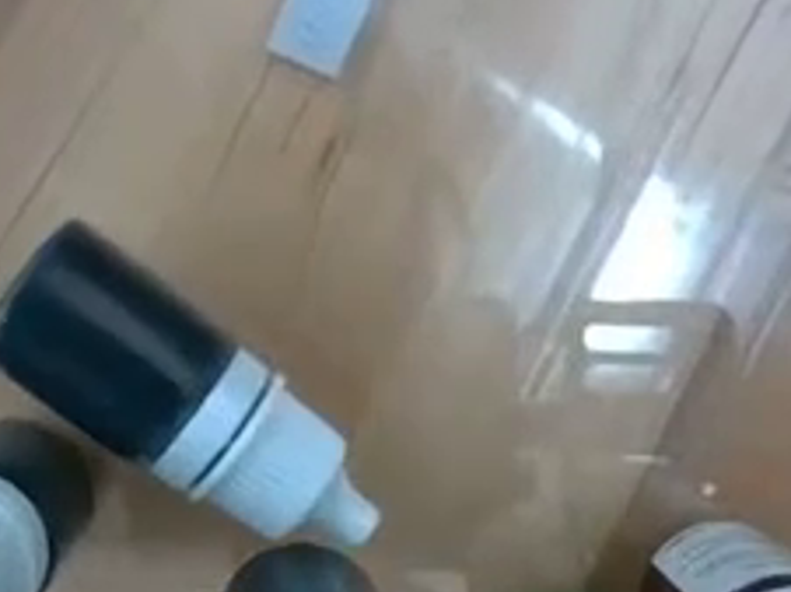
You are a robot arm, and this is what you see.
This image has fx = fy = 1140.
At its longest, the white-capped dropper bottle @ (110, 348) measures roughly 5cm.
